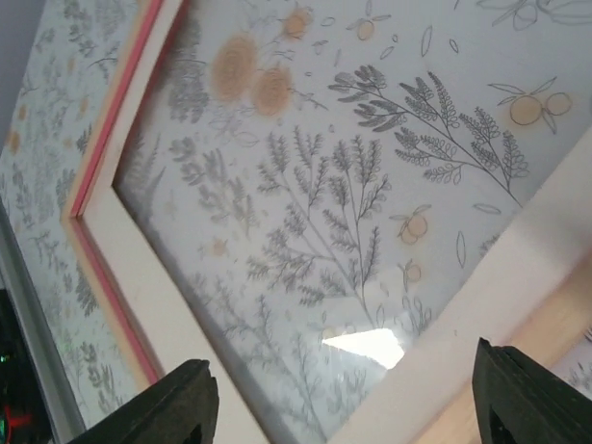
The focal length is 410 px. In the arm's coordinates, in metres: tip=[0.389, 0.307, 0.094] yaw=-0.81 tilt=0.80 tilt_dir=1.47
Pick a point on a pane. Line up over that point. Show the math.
Pane: pixel (347, 144)
Spot straight below the gripper: (460, 344)
Error right in the picture ≈ -0.052 m
Error up in the picture ≈ 0.090 m
Picture right, in the arm's axes = (cos(yaw), sin(yaw)) = (cos(-0.81), sin(-0.81)) = (0.689, -0.724)
Picture up, in the arm's axes = (-sin(yaw), cos(yaw)) = (0.724, 0.689)
Move = error right · picture right + error up · picture up = -0.052 · (0.689, -0.724) + 0.090 · (0.724, 0.689) = (0.029, 0.100) m
Goal = tip + move = (0.389, 0.307) + (0.029, 0.100) = (0.418, 0.407) m
Distance to move = √(0.029² + 0.100²) = 0.104 m
Lined up to begin with (within 0.02 m)? 0.104 ≥ 0.02, so no
